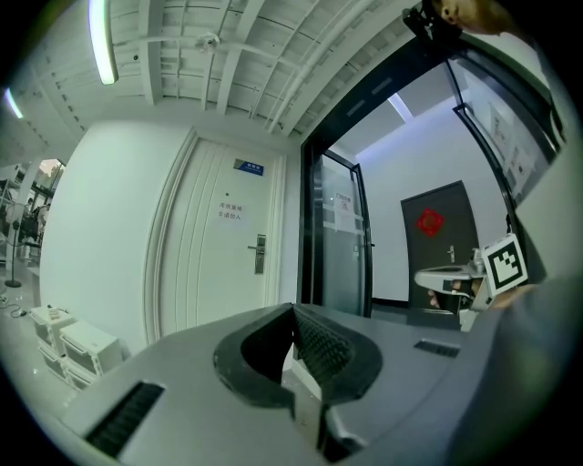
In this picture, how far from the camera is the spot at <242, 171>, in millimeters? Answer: about 1278 millimeters
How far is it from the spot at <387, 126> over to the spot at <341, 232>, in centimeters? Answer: about 476.2 centimeters
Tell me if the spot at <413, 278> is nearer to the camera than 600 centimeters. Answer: yes
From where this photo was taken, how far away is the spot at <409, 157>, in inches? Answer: about 121.7 inches
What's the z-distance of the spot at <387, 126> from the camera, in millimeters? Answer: about 3338 millimeters
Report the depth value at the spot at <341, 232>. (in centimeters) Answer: about 146.2 centimeters
